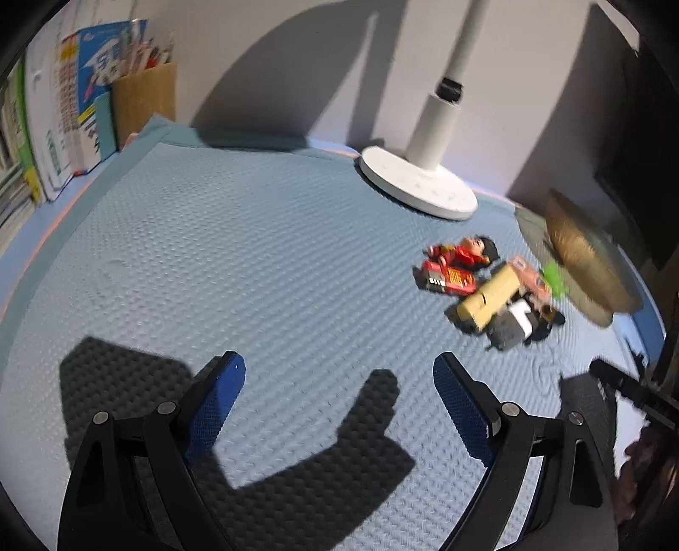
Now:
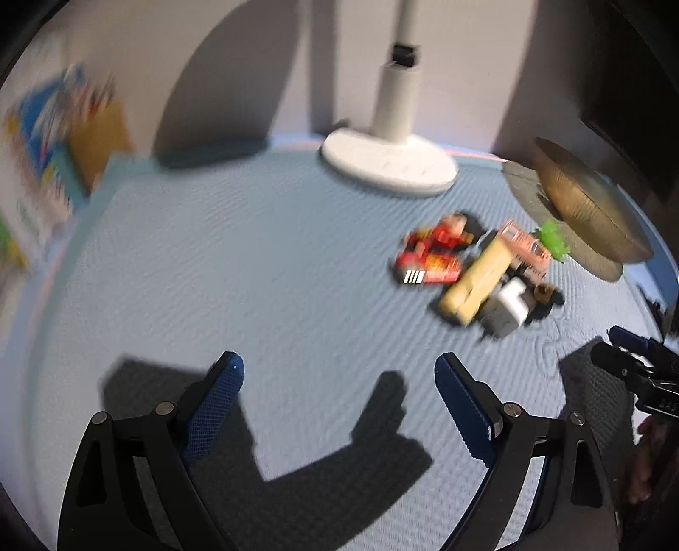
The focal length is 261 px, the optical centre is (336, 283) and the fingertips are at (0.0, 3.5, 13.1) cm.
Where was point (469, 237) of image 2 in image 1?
[486, 259]
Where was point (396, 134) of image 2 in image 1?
[428, 161]
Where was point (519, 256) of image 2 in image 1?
[525, 284]
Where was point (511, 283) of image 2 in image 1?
[519, 303]
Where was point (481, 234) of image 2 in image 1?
[494, 260]
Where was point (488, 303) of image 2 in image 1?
[497, 318]
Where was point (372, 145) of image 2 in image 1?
[405, 165]
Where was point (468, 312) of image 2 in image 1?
[481, 320]
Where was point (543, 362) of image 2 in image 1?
[539, 381]
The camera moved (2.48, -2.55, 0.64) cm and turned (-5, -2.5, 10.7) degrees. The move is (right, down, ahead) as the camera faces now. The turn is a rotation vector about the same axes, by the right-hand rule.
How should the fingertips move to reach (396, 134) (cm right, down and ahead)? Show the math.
Same point in image 1: (428, 161)
Lens distortion: large, but it mostly cancels out here
With the camera's turn undone = (428, 161) rotated by (5, 2.5, -10.7) degrees = (418, 113)
Shift in x = 418 - 396 = 22 px
Pixels from centre = 418 - 336 = 82 px
Depth = (focal length * move right - pixels from centre * move ahead) / shift = (261 * 2.48 - 82 * 0.64) / 22 = (647.28 - 52.48) / 22 = 594.8 / 22 = 27.0 cm
Right of the camera: about 7.2 cm
Down from the camera: about -17.9 cm
From the fingertips = (right, down, depth) - fingertips = (7.2, -17.9, 27.0) - (0.0, 3.5, 13.1) = (7.2, -21.4, 13.9) cm
Between the fingers? no
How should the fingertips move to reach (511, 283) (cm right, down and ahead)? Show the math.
Same point in image 1: (519, 303)
Lens distortion: too large to triangulate
Depth: about 14.8 cm
Right of the camera: about 11.9 cm
Down from the camera: about 0.0 cm
From the fingertips = (right, down, depth) - fingertips = (11.9, 0.0, 14.8) - (0.0, 3.5, 13.1) = (11.9, -3.5, 1.7) cm
Between the fingers? no
